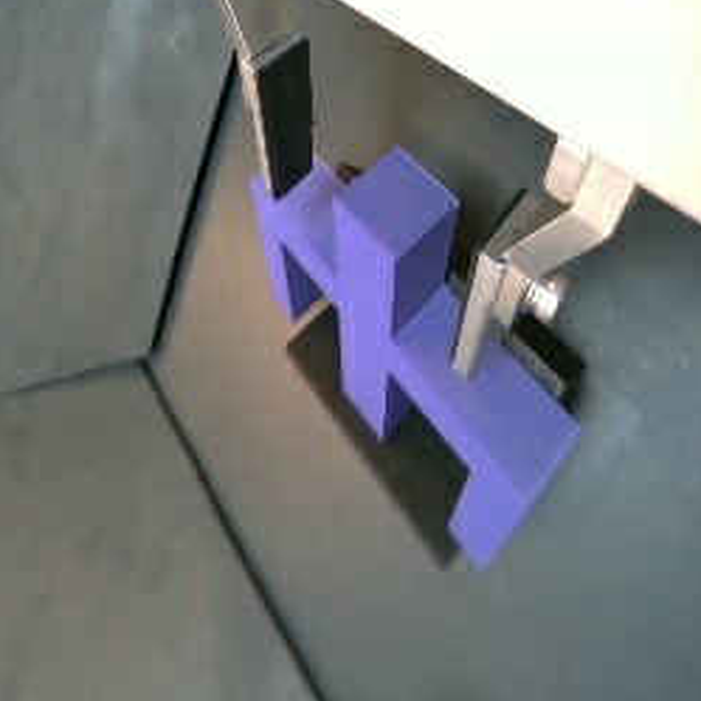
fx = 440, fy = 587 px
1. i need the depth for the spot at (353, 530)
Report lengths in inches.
Roughly 10.8 in
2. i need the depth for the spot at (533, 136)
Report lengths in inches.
Roughly 7.8 in
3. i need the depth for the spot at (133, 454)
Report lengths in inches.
Roughly 14.5 in
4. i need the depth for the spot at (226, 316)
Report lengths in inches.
Roughly 13.1 in
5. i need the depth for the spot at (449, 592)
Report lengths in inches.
Roughly 9.3 in
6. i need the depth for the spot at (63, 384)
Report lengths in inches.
Roughly 15.6 in
